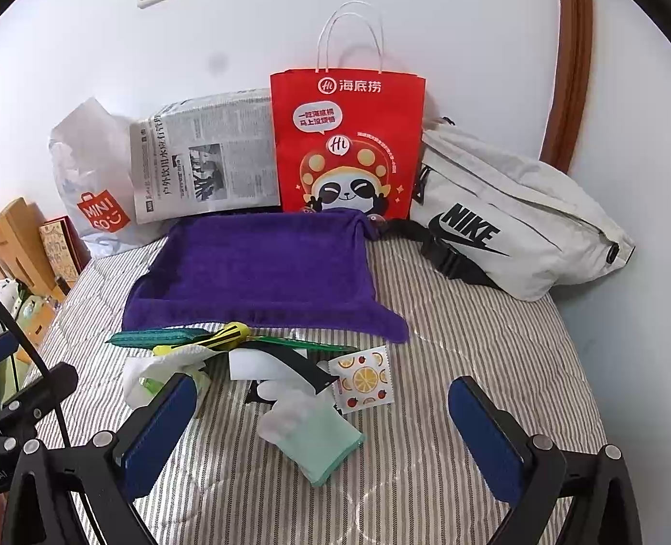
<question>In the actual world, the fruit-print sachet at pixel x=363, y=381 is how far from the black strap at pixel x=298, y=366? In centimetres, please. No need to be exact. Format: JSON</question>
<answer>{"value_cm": 8}</answer>
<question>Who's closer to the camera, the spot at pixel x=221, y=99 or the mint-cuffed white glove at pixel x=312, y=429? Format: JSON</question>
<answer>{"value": "mint-cuffed white glove at pixel x=312, y=429"}</answer>
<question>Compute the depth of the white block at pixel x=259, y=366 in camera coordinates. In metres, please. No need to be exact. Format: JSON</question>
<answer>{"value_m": 0.28}</answer>
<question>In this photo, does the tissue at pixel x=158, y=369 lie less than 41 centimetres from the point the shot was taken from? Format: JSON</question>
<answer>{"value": true}</answer>
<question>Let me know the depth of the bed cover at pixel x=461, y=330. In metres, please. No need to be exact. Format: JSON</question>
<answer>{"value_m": 0.37}</answer>
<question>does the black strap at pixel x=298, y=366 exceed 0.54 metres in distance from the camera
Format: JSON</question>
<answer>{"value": false}</answer>
